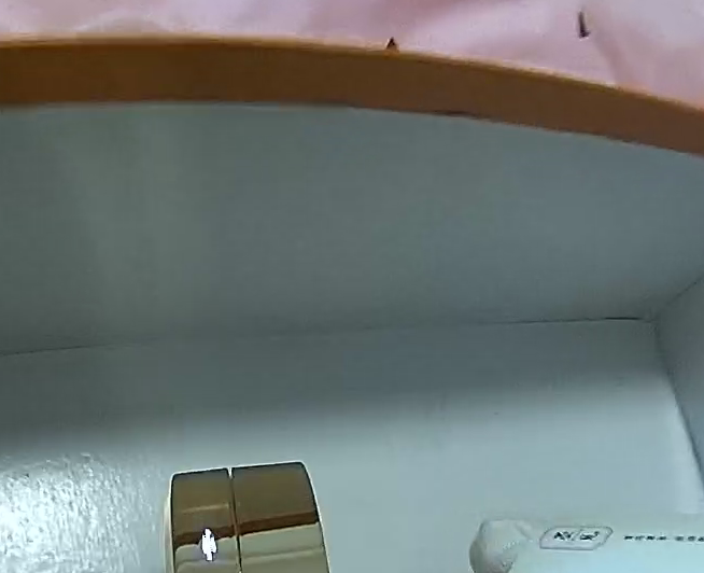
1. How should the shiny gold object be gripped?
Gently, with soft pads to avoid scratches.
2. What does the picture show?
A pale, box-like space with an orange-brown rim holds a shiny gold object and a white item with printing, with pink fabric beyond the rim.
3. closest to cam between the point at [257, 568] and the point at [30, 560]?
the point at [257, 568]
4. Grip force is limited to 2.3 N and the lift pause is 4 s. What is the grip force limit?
2.3 N
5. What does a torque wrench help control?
It helps control how tightly a bolt or nut is turned.
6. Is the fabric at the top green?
No, it's pink.
